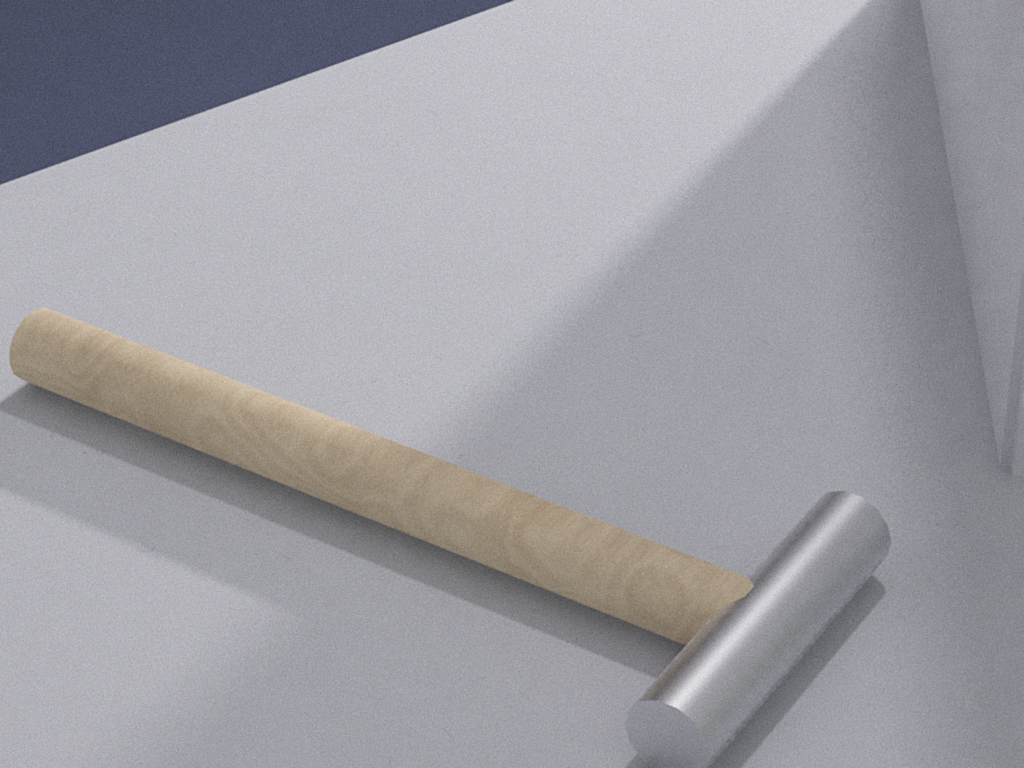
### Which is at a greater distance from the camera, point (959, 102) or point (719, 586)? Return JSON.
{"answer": "point (959, 102)"}

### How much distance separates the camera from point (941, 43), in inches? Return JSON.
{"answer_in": 42.8}

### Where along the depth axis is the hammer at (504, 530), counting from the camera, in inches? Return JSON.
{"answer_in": 33.5}

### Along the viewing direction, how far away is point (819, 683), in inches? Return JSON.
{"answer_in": 32.6}

